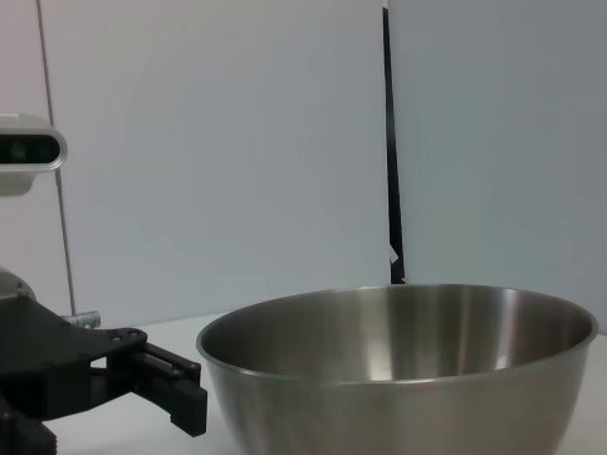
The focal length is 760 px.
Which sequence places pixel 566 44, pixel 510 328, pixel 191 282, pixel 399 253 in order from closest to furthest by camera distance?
pixel 510 328 < pixel 566 44 < pixel 191 282 < pixel 399 253

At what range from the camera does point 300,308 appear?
20.38 inches

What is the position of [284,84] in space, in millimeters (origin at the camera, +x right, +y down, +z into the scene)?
(-22, -169, 909)

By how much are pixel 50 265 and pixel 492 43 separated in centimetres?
51.8

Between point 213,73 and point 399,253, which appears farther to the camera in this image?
point 399,253

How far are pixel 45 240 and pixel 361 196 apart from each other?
0.384 meters

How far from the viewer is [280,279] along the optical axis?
3.081 feet

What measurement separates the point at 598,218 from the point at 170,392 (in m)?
0.479

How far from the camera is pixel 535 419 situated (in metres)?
0.351

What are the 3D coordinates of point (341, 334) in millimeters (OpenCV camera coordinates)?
(26, 75, 525)

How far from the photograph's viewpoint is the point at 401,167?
3.217 ft

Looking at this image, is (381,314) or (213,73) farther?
(213,73)

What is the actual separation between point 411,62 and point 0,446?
722mm

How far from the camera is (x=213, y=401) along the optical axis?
0.593 meters

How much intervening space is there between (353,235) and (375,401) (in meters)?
0.654

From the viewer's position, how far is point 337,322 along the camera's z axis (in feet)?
1.724

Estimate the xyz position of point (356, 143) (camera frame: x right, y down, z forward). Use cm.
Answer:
(6.7, -10.5, 96.2)

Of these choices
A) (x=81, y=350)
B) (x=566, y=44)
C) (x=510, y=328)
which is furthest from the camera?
(x=566, y=44)

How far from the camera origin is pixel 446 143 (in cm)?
88.6

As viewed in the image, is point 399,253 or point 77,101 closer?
point 77,101

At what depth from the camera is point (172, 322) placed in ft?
2.876

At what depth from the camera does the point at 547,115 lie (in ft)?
2.414

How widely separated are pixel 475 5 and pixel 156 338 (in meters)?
0.485
